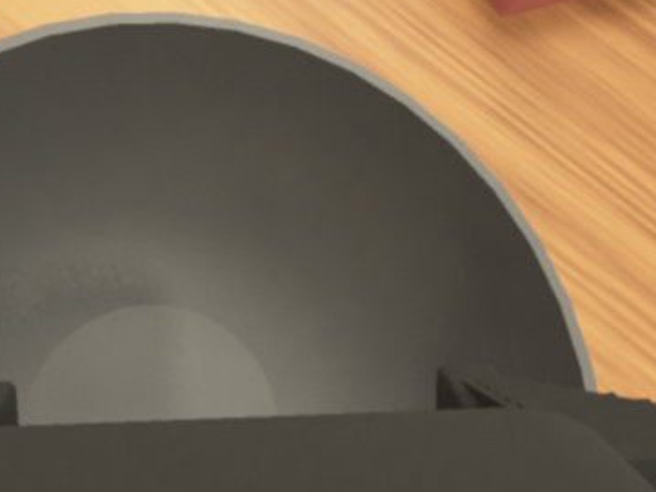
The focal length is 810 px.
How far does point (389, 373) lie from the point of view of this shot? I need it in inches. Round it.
9
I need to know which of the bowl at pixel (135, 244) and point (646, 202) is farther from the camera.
point (646, 202)
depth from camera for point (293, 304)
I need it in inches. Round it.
9
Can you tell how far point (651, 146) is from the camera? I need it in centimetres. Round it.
31
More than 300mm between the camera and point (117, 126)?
no
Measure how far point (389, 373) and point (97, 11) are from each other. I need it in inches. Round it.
6
